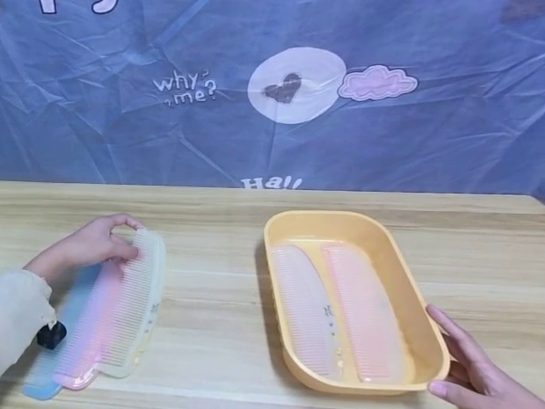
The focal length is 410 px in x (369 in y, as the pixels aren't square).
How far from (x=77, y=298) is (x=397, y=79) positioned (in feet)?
1.720

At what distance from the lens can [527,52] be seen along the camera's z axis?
0.566 meters

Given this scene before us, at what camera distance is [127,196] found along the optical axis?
0.659 metres

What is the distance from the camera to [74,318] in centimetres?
49.1

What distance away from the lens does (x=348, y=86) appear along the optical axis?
57.9 centimetres

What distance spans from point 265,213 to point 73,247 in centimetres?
31.8

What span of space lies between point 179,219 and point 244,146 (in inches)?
6.41

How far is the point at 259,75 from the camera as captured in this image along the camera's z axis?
53.7cm

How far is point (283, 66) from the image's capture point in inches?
20.83

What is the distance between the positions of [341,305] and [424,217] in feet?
0.777

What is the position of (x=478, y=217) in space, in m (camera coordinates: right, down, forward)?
(0.296, 0.017, 0.734)

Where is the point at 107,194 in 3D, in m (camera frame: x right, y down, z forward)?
(-0.276, -0.015, 0.656)

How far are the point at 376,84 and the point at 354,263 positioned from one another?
26.6 centimetres

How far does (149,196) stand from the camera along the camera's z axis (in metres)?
0.669

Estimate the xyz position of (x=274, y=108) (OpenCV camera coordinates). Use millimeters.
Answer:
(3, -150, 589)

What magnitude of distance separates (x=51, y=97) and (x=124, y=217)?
0.720 feet

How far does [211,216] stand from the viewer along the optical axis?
658mm

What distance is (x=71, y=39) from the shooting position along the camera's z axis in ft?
1.471
